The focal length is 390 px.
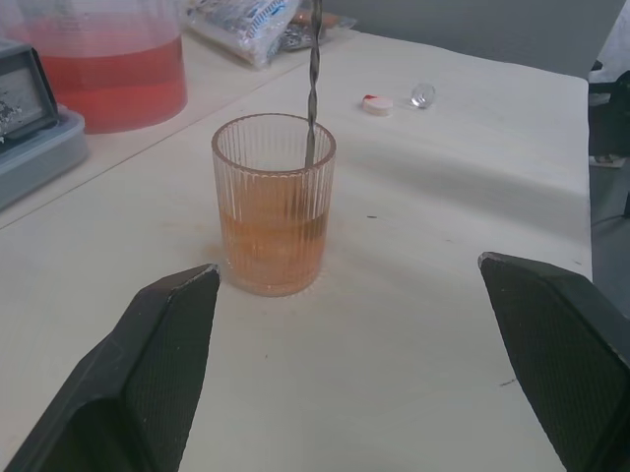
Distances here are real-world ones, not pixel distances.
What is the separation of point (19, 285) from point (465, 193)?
0.344 m

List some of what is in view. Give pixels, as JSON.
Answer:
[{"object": "glass", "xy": [274, 206]}]

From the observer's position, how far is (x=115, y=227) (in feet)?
0.945

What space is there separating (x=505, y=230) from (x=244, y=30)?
0.433 meters

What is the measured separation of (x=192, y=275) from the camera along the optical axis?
0.086m

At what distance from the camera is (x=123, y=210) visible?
303 mm

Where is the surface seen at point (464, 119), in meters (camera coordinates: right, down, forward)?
(0.179, -0.141, 0.462)

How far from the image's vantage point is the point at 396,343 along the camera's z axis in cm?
22.4

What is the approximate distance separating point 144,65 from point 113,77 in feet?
0.102

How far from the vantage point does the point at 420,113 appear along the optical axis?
468 millimetres

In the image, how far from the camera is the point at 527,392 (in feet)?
0.260

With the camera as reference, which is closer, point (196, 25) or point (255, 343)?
point (255, 343)

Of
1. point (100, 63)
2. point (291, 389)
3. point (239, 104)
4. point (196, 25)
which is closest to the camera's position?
point (291, 389)

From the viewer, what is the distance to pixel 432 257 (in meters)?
0.281

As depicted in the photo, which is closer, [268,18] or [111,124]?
[111,124]

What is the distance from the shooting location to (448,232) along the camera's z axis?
0.302m

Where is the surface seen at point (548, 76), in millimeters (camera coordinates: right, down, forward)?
(367, -252, 599)
